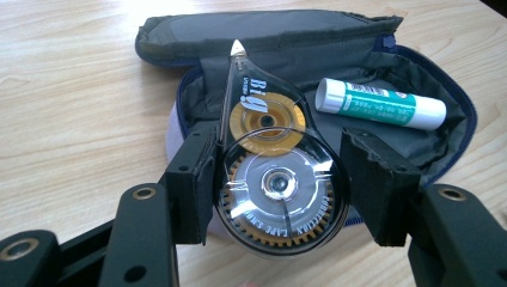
I need the length of the white glue stick. Answer in a sentence.
The longest visible dimension of the white glue stick is 0.099 m.

What's the depth to the white glue stick? Answer in a sentence.
The camera's distance to the white glue stick comes out to 0.189 m.

How wide should I open the fingers to get around the white glue stick? Tell me briefly.
The white glue stick is approximately 0.023 m in width.

